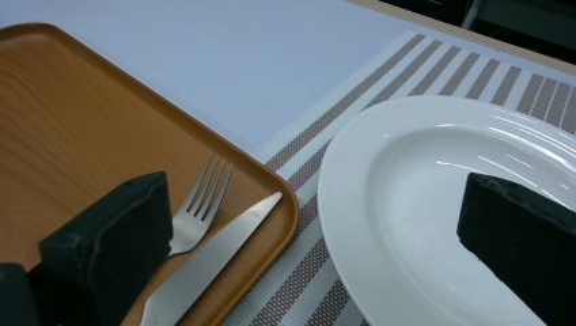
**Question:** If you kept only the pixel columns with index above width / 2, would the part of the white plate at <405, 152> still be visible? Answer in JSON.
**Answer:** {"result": "yes"}

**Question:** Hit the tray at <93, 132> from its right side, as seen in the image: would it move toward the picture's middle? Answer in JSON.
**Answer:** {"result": "no"}

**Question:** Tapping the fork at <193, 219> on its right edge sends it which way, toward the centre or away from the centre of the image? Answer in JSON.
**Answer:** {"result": "away from the centre"}

